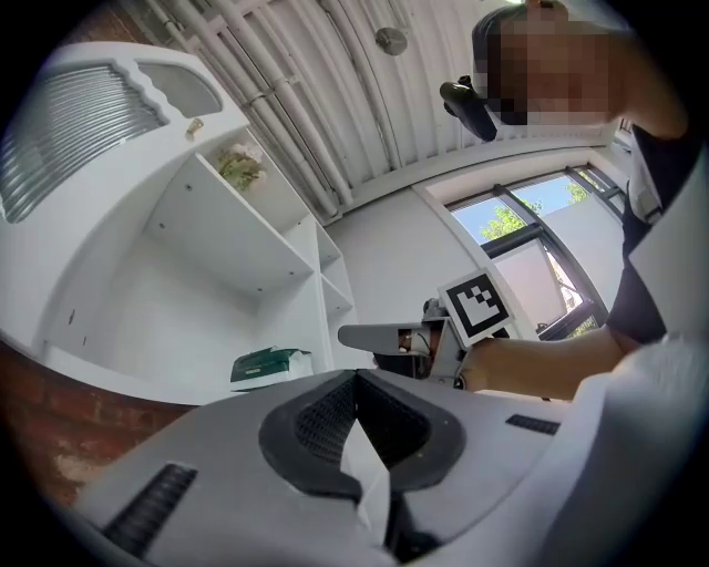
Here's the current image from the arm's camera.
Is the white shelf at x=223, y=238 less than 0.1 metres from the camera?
No.
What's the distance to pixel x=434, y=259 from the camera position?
The camera is 110.5 centimetres from pixel x=434, y=259.
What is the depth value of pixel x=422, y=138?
About 135.5 centimetres from the camera.
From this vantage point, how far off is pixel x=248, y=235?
Looks like 33.4 centimetres.
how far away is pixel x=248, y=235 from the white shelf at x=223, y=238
Close to 6.3 centimetres.
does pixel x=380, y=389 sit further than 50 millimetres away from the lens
Yes.
